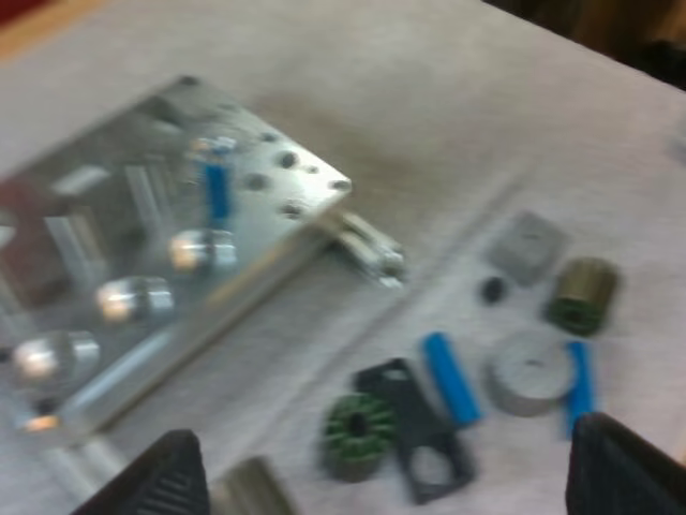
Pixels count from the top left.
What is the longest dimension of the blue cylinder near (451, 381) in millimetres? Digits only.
63
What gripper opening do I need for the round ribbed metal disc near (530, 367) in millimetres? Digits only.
52
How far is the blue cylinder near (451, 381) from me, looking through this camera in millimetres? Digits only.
402
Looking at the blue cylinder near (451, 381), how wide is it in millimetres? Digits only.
18
